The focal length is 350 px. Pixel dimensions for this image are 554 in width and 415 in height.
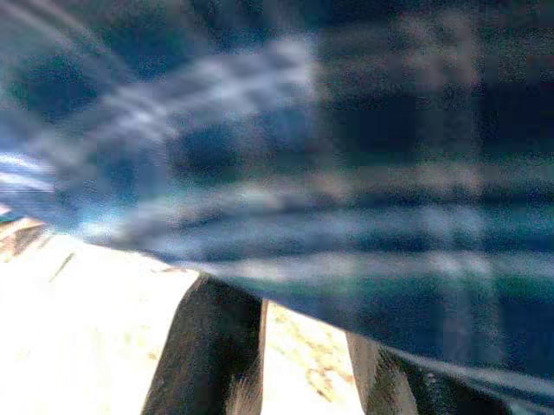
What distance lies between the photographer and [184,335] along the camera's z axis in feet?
0.211

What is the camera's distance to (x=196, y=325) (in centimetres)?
6.4

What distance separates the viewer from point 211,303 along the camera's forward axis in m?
0.060

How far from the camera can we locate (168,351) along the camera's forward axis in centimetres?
6.6

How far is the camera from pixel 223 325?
0.062 meters

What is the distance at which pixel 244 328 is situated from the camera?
65mm
